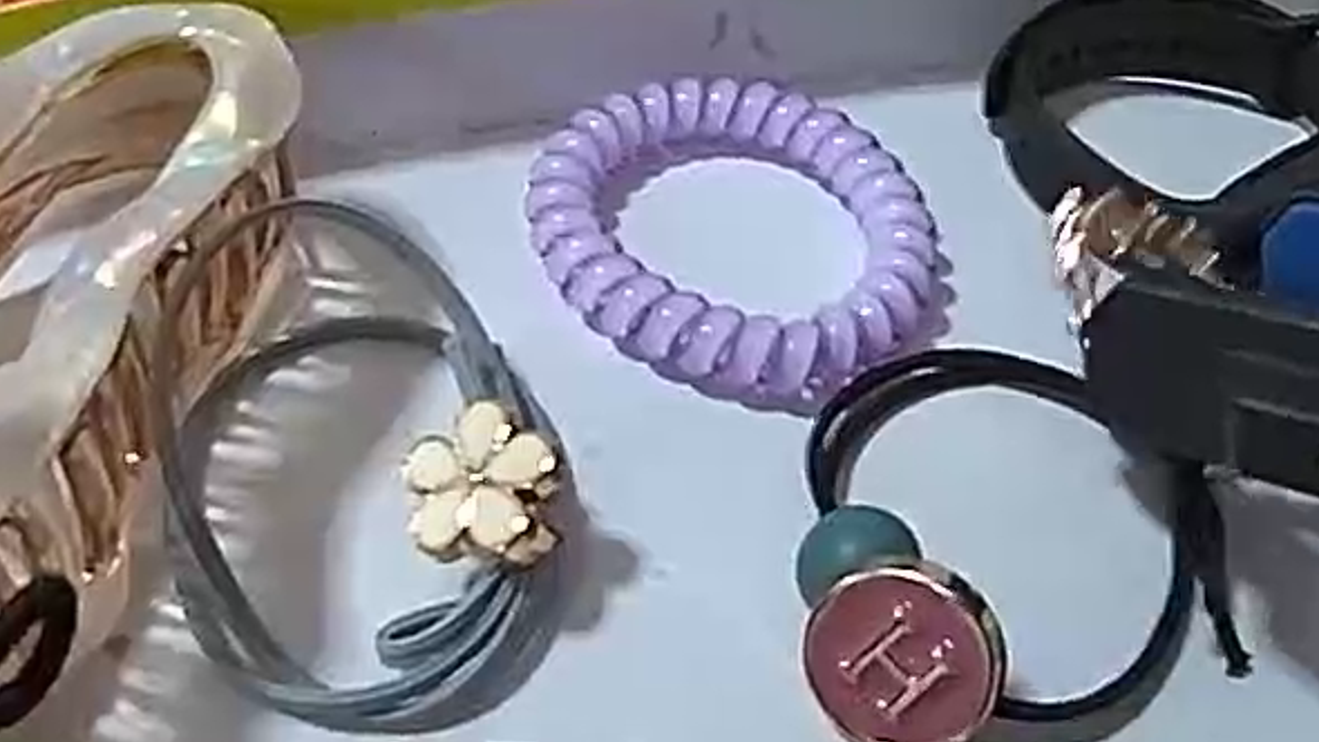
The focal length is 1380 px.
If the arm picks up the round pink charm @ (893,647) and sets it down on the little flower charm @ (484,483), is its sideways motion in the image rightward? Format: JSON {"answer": "no"}
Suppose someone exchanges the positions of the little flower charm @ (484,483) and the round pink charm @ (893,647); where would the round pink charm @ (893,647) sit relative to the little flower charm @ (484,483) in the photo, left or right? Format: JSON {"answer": "left"}
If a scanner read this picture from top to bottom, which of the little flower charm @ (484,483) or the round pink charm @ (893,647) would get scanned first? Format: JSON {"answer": "the little flower charm"}
